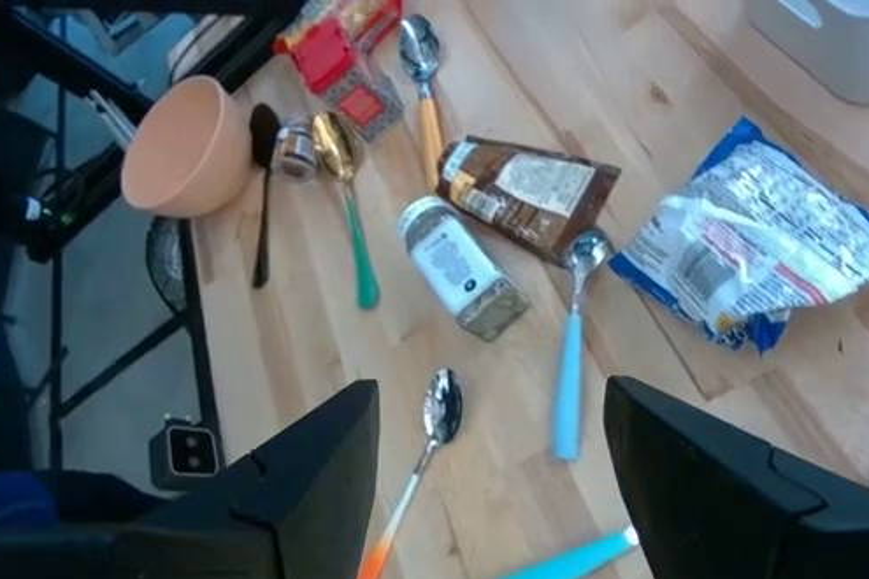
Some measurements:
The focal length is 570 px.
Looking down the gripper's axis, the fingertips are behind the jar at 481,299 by 250 mm.
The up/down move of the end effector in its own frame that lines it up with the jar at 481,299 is 65 mm down.
